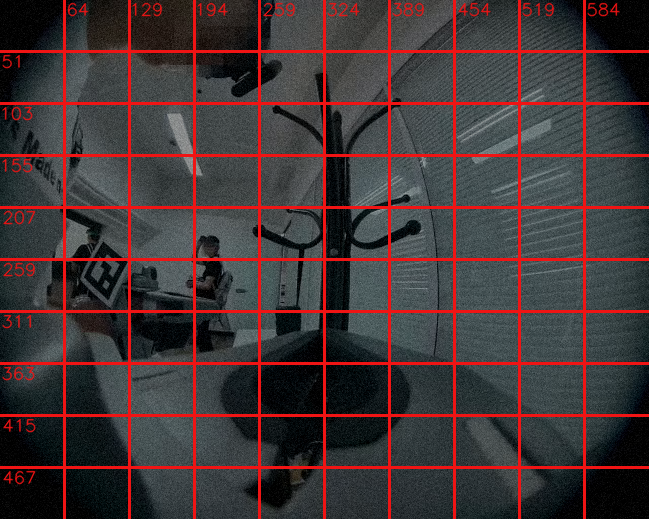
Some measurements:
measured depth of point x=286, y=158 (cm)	285
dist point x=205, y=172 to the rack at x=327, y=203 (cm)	464
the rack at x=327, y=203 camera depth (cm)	31
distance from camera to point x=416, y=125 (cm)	58
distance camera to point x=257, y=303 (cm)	346
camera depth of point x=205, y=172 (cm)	309
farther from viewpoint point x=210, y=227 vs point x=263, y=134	point x=210, y=227
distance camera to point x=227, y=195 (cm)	364
